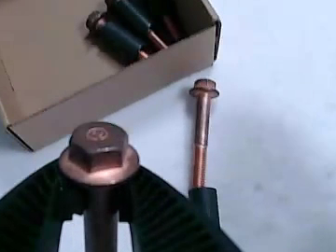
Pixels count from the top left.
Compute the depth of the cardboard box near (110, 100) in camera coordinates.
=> around 0.288 m
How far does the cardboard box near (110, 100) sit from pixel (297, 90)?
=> around 0.132 m
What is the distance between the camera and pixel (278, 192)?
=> around 0.284 m
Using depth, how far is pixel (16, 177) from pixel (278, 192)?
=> around 0.178 m
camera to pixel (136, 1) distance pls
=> around 0.326 m
